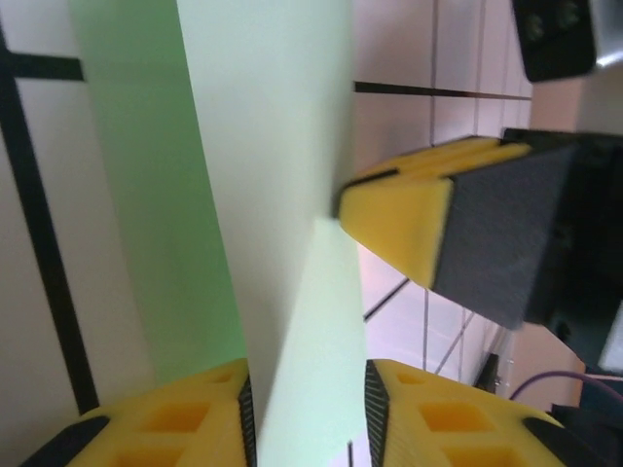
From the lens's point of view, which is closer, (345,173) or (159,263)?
(159,263)

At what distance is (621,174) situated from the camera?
0.369 ft

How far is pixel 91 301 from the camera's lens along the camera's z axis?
7.6 centimetres

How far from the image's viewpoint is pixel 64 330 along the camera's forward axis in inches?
2.84

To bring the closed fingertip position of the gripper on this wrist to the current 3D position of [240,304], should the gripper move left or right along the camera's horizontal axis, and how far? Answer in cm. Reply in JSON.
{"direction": "left", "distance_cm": 2.1}

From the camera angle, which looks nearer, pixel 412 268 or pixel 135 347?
pixel 135 347

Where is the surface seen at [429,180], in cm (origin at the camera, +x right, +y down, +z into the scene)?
(3.6, -1.6, 11.4)

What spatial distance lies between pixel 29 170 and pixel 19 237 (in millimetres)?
11

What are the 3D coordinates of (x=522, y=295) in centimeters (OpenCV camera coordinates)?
(6.6, 1.9, 12.0)

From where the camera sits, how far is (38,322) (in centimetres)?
6.8

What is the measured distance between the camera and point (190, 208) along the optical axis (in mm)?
92

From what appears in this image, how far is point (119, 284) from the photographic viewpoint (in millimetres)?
80

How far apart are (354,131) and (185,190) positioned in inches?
3.17

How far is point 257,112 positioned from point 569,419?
1.420 feet

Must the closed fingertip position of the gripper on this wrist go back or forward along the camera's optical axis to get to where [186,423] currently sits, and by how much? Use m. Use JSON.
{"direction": "back", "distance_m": 0.022}

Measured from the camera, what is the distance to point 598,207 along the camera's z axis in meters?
0.117

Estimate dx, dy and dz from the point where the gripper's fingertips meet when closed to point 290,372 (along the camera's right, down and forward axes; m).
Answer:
(-0.008, 0.013, 0.038)

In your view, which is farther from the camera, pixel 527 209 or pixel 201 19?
pixel 527 209

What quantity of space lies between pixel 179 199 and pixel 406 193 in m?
0.066

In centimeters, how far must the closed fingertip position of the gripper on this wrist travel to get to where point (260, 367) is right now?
3.0

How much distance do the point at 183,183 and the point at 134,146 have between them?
0.014 metres

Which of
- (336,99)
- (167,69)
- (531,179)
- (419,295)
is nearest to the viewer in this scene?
(167,69)

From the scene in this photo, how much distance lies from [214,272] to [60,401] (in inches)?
1.65

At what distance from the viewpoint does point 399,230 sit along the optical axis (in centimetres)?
12.0

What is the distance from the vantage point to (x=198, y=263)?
0.315 feet

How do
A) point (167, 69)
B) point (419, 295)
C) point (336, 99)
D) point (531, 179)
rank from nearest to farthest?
point (167, 69) → point (531, 179) → point (336, 99) → point (419, 295)

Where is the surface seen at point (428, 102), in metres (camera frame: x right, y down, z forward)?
(0.065, -0.072, 0.209)
